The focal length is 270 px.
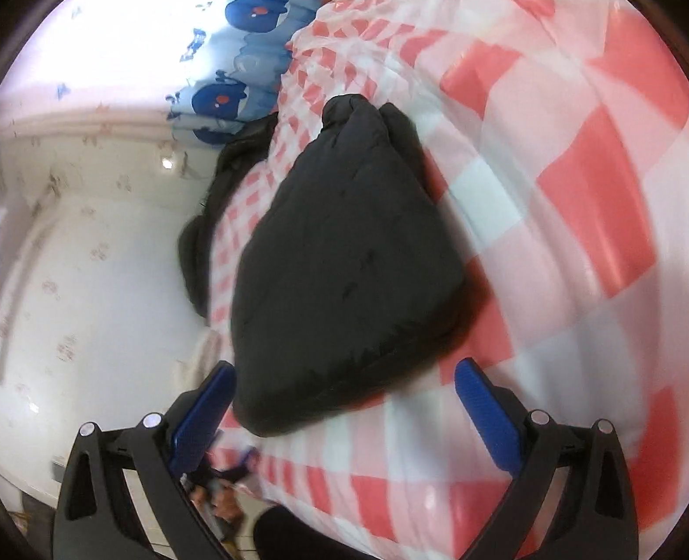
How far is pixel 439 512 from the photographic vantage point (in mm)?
103

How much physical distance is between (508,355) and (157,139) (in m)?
1.290

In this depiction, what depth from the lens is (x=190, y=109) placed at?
2.465 ft

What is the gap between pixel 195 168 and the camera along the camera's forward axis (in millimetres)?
1066

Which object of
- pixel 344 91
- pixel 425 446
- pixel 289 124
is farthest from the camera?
pixel 289 124

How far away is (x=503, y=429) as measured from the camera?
0.217 ft

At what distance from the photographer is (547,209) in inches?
3.50

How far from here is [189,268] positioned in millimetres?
903

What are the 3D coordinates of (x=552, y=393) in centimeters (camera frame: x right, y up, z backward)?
(8.3, -4.5, -7.7)

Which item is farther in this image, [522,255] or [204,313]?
[204,313]

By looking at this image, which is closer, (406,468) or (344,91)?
(406,468)

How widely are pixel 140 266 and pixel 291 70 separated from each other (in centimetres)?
99.9

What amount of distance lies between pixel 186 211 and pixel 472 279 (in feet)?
4.877

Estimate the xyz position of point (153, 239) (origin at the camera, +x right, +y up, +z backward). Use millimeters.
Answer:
(-923, 201, -1064)

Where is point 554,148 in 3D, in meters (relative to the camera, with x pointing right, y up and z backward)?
(0.090, 0.058, -0.080)

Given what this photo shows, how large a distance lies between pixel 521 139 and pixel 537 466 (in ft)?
0.429

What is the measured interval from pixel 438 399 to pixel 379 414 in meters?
0.055

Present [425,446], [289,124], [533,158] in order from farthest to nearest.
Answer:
[289,124] → [425,446] → [533,158]

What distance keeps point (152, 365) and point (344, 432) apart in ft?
3.041

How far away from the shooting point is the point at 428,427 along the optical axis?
132 mm

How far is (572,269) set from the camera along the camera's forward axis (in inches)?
3.03

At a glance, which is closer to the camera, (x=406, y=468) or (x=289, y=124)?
(x=406, y=468)

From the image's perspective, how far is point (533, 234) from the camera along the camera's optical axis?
0.319 ft
